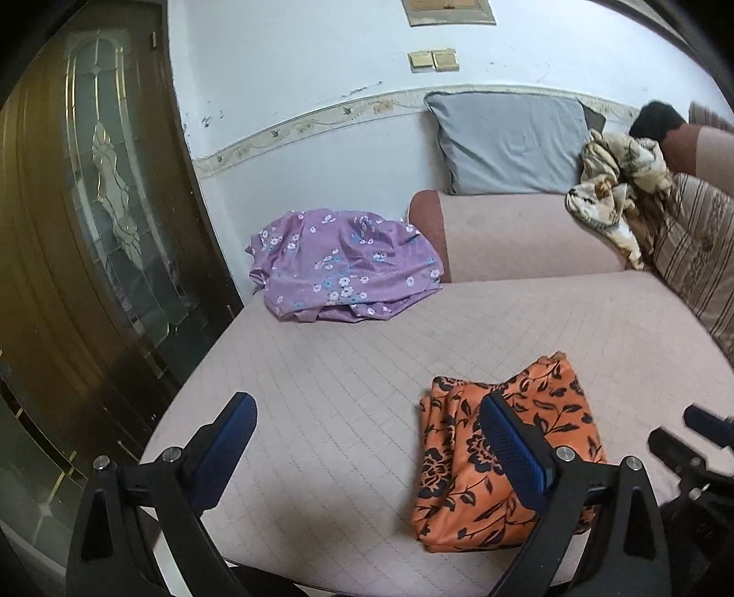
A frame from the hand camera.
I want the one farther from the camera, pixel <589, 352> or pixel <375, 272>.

For pixel <589, 352> versus pixel <375, 272>, the deeper object is pixel <375, 272>.

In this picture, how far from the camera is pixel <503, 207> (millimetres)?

The depth of pixel <503, 207> is 727 mm.

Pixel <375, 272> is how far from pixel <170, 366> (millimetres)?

The straight-line distance between pixel <170, 366> and pixel <375, 272> is 830 mm.

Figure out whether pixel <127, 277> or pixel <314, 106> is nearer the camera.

Between pixel <314, 106> and pixel <127, 277>, the one that comes first in depth is pixel <127, 277>.

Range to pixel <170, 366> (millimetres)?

The range from the camera to pixel <170, 366> is 864 mm.

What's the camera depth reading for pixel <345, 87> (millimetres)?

Pixel <345, 87> lies at roughly 786 mm from the camera.

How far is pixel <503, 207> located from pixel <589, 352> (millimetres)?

The real-world distance between pixel <503, 207> and pixel <589, 352> is approximately 501 mm.

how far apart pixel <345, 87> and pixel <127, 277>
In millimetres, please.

The Euclidean distance from pixel <345, 87> to pixel <127, 277> measures 1028 mm.

